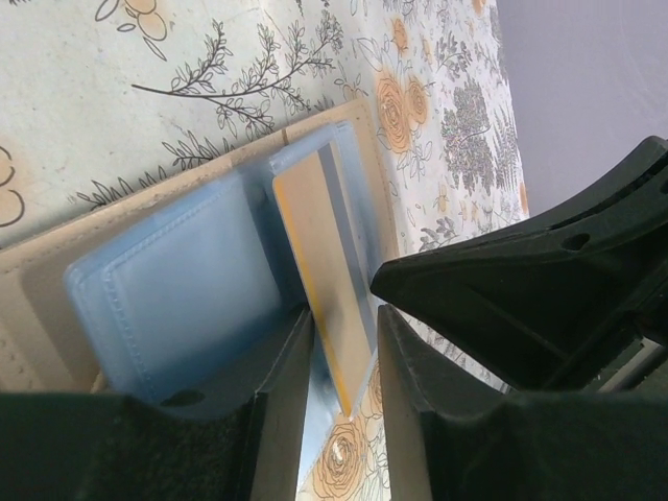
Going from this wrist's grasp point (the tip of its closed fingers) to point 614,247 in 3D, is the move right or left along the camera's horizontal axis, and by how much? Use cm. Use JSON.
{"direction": "right", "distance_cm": 9.0}

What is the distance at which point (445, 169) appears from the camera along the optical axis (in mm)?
311

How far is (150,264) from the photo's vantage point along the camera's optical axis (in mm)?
105

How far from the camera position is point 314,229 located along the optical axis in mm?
158

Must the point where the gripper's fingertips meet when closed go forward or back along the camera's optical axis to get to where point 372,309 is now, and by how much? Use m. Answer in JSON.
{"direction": "forward", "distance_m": 0.041}

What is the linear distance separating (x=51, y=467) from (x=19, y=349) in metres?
0.071

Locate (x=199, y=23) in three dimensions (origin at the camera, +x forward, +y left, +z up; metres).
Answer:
(0.135, 0.040, 0.068)

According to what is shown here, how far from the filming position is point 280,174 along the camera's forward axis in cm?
14.2

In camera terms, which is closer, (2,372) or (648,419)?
(648,419)

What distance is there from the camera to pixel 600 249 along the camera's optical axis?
0.144 meters

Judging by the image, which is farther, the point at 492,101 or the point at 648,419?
the point at 492,101

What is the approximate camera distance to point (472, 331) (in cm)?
18.1

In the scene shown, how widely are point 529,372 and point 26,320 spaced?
16.6 centimetres

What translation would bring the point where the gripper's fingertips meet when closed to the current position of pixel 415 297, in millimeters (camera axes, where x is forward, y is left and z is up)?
(35, -30, 1)

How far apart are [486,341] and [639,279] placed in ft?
0.198

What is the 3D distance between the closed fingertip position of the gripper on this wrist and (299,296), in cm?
1.8

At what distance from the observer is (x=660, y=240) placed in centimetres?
14.1

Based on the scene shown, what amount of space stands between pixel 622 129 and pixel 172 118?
0.598 m

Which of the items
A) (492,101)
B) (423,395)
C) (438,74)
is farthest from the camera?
(492,101)

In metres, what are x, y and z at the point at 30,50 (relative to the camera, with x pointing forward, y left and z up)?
(0.096, 0.063, 0.042)

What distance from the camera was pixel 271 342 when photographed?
10.7 cm

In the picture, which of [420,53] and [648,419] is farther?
[420,53]

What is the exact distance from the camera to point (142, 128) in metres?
0.116

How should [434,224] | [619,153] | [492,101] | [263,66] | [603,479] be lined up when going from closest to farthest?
1. [603,479]
2. [263,66]
3. [434,224]
4. [492,101]
5. [619,153]

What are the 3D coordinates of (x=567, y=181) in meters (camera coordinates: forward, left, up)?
(0.594, -0.317, 0.094)

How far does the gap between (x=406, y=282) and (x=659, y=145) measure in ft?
0.342

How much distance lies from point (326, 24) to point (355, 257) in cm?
10.3
